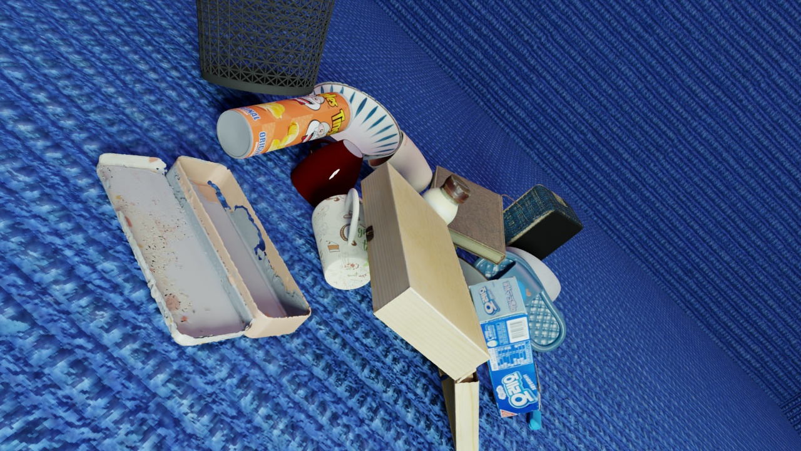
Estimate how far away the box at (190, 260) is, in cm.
55.4
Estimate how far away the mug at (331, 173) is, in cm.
83.0
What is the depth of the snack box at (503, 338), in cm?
69.7
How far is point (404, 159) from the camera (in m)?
1.016
